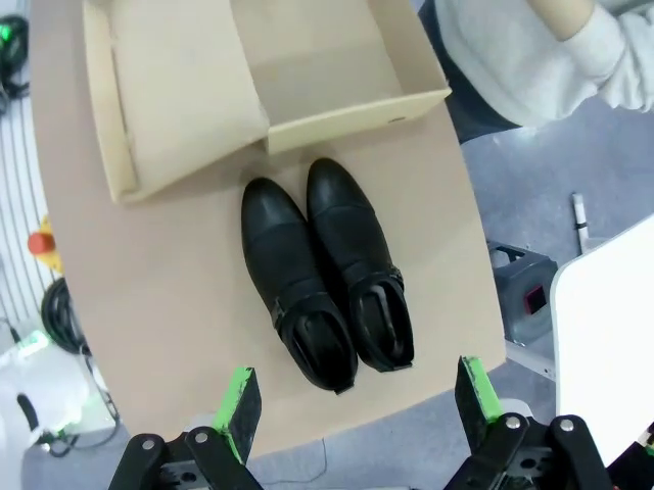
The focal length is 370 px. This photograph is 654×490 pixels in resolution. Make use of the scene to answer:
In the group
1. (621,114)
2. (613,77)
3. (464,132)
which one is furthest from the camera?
(621,114)

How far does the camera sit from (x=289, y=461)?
141.9 centimetres

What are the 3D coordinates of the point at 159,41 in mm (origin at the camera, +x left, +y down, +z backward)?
(203, -260, -368)

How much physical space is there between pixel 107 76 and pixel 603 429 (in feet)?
3.70

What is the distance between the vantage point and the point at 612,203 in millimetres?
1582

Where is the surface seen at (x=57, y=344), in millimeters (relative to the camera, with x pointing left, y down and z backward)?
(463, 157, -507)

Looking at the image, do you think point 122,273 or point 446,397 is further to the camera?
point 446,397

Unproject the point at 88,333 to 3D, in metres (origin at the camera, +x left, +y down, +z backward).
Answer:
(0.334, 0.112, -0.438)

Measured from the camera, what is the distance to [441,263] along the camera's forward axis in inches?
19.88

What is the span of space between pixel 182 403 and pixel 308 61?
50.6 cm

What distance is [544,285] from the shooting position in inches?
42.34

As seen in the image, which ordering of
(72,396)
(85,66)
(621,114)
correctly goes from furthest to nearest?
1. (621,114)
2. (72,396)
3. (85,66)

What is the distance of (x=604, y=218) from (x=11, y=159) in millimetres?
2352

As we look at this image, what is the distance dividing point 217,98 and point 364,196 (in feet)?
0.69

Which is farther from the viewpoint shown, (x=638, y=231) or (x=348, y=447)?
(x=348, y=447)

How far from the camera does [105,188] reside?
43.2 cm

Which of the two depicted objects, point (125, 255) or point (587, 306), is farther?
point (587, 306)

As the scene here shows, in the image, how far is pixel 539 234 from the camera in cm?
151.3

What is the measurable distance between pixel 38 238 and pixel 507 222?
5.310 ft

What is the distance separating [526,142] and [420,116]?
1.31 meters

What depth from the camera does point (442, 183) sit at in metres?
0.50

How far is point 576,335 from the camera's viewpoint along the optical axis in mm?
540

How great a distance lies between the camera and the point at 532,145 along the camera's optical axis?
1483 mm
